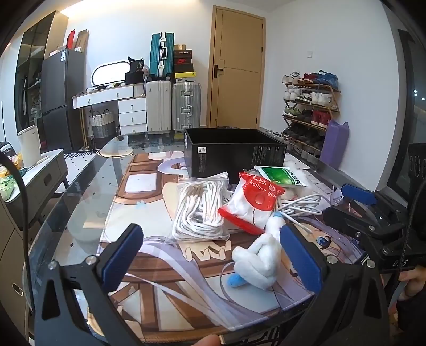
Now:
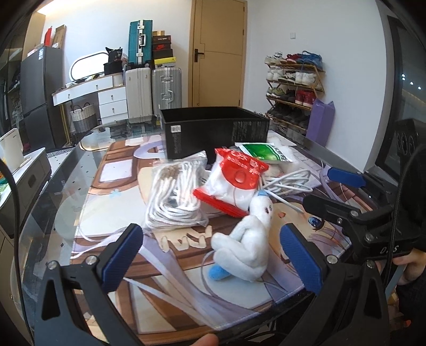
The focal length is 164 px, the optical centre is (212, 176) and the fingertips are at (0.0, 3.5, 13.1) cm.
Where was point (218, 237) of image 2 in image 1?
[238, 250]
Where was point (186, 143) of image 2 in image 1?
[210, 164]
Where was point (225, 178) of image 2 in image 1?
[246, 200]
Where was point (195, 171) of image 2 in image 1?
[219, 191]
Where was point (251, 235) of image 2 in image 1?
[266, 250]
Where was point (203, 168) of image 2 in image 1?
[225, 188]
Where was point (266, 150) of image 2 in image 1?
[282, 174]
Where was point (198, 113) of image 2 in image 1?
[221, 134]
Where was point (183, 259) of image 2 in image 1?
[204, 268]
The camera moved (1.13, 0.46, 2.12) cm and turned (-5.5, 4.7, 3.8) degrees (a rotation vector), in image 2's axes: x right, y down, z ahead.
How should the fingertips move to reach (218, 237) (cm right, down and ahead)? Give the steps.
In image 1: (238, 250)
Lens distortion: too large to triangulate
Estimated depth ≈ 11.4 cm
Right of the camera ≈ 0.5 cm
Down from the camera ≈ 4.4 cm
From the fingertips = (right, down, depth) − fingertips = (0.5, 4.4, 11.4) − (0.0, 3.5, 13.1) = (0.5, 0.9, -1.7) cm
Between the fingers? yes
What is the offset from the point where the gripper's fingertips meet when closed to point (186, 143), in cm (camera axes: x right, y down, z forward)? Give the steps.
In image 1: (210, 164)
Lens distortion: small
Without the rotation = (210, 164) rotated by (5.5, -4.7, -3.8) degrees = (195, 149)
Disparity in x = 195 − 186 = 9 px, too small to triangulate
Estimated depth ≈ 22.9 cm
Right of the camera = (x − centre x) × depth ÷ focal length = (186 − 212) × 22.9 ÷ 164 = -3.6 cm
Down from the camera = (y − centre y) × depth ÷ focal length = (143 − 176) × 22.9 ÷ 164 = -4.6 cm
From the fingertips = (right, down, depth) − fingertips = (-3.6, -4.6, 22.9) − (0.0, 3.5, 13.1) = (-3.6, -8.1, 9.8) cm
Between the fingers? no
